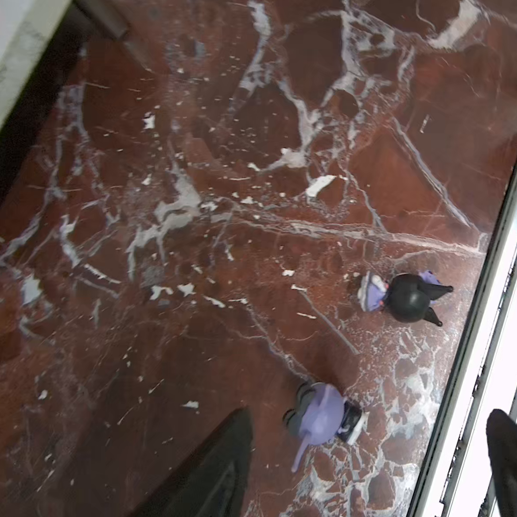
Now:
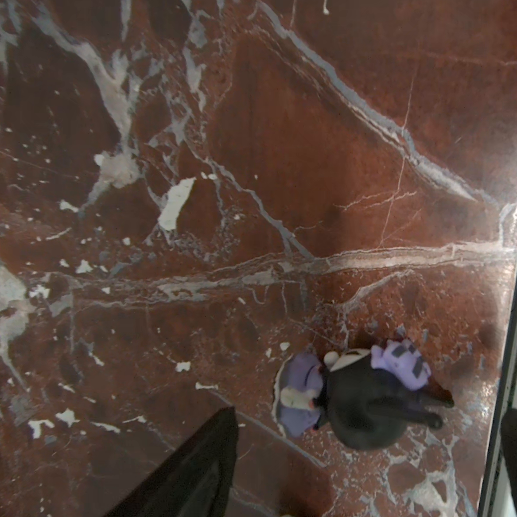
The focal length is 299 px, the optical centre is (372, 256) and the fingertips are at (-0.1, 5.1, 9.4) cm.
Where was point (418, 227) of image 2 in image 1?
[441, 231]
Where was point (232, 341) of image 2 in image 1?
[325, 264]
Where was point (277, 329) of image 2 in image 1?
[355, 264]
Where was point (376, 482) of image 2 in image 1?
[387, 369]
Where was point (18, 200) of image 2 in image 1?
[222, 154]
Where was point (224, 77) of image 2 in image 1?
[367, 139]
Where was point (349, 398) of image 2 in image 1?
[405, 289]
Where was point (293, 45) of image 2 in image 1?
[403, 138]
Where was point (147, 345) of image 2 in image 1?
[269, 254]
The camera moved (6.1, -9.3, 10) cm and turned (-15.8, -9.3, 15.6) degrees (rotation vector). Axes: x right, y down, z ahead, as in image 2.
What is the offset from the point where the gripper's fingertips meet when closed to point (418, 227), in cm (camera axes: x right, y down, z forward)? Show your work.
Match in image 1: (441, 231)
Lens distortion: small
With the camera's turn undone = (441, 231) rotated by (15.8, 9.3, -15.6) degrees = (479, 113)
Parallax in y = 113 − 227 = -114 px
Pixels from centre = 113 − 256 = -143 px
Depth = (focal length × move down − pixels from centre × move ahead) / parallax = (299 × (-9.3) − (-143) × 10) / (-114) = (-2780.7 − (-1430)) / (-114) = -1350.7 / (-114) = 11.8 cm
Right of the camera = (x − centre x) × depth / focal length = (418 − 372) × 11.8 / 299 = 1.8 cm
Down from the camera = (y − centre y) × depth / focal length = (227 − 256) × 11.8 / 299 = -1.1 cm
Offset = (right, down, depth) − fingertips = (1.8, -1.1, 11.8) − (-0.1, 5.1, 9.4) = (1.9, -6.2, 2.4) cm
Would closing now pinch that exact spot? no
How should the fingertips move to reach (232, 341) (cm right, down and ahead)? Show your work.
Match in image 1: (325, 264)
Lens distortion: small
With the camera's turn undone = (325, 264) rotated by (15.8, 9.3, -15.6) degrees = (366, 187)
Parallax in y = 187 − 341 = -154 px
Pixels from centre = 187 − 256 = -69 px
Depth = (focal length × move down − pixels from centre × move ahead) / parallax = (299 × (-9.3) − (-69) × 10) / (-154) = (-2780.7 − (-690)) / (-154) = -2090.7 / (-154) = 13.6 cm
Right of the camera ≈ -6.4 cm
Down from the camera ≈ 3.6 cm
Offset = (right, down, depth) − fingertips = (-6.4, 3.6, 13.6) − (-0.1, 5.1, 9.4) = (-6.3, -1.5, 4.2) cm
Would closing now pinch that exact spot? no
